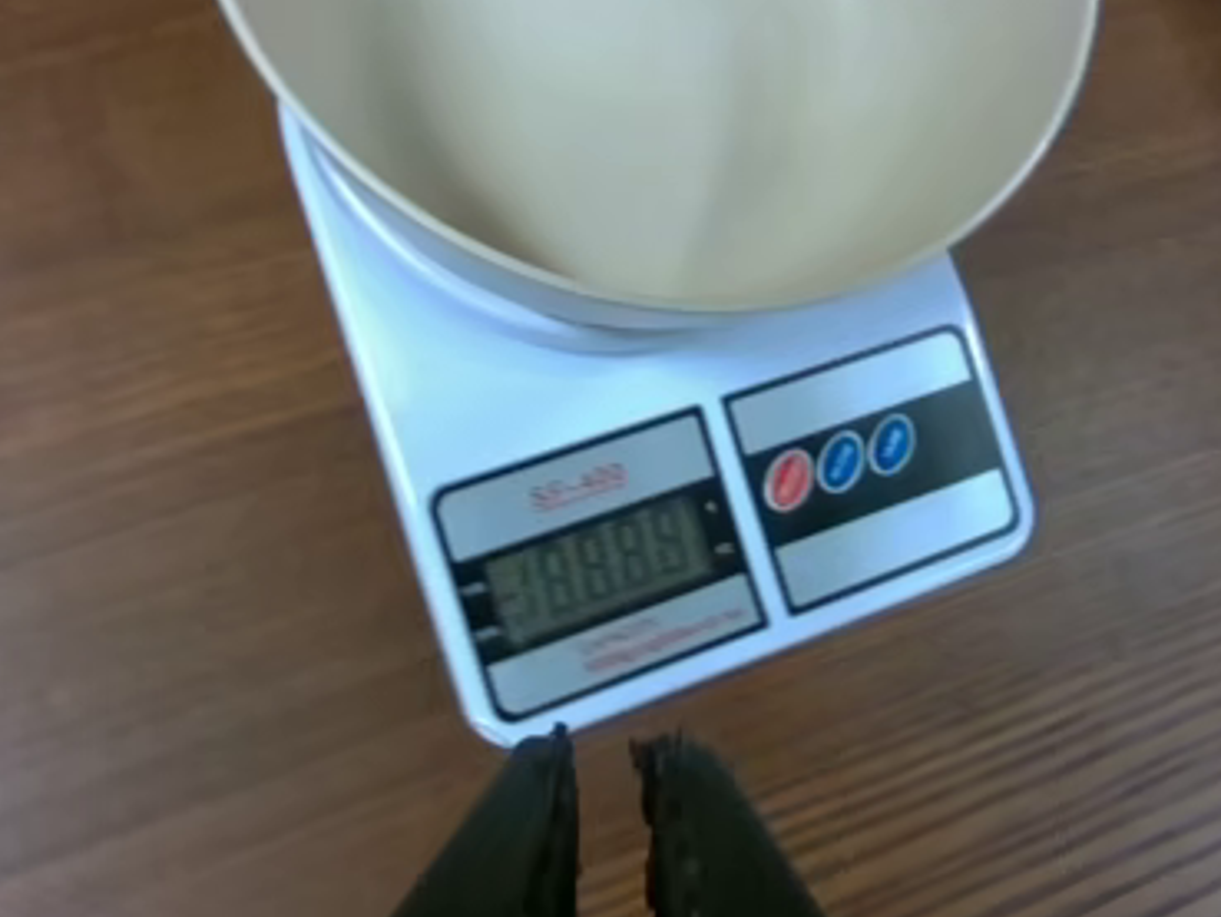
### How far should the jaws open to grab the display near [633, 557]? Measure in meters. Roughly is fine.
0.02 meters or so.

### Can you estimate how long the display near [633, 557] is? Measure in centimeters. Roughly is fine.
5 centimeters, roughly.

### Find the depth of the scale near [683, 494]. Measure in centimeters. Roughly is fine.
The camera is 26 centimeters from the scale near [683, 494].

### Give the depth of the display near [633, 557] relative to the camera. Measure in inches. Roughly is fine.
Depth: 10 inches.

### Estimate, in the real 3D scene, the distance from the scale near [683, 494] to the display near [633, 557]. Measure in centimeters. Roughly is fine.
roughly 2 centimeters

